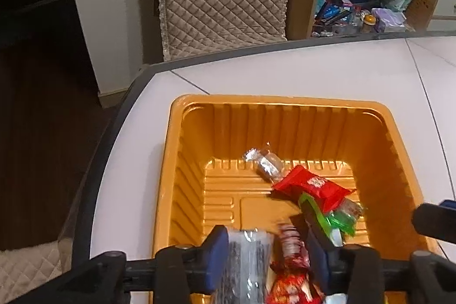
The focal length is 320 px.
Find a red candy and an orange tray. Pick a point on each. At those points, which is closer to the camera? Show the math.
Red candy: pixel (300, 179), depth ≈ 30.2 cm
Orange tray: pixel (351, 142), depth ≈ 33.4 cm
Compare the depths: 30.2 < 33.4
Answer: red candy
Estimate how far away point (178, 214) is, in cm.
23.4
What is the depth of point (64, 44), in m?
1.629
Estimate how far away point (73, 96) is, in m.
1.365
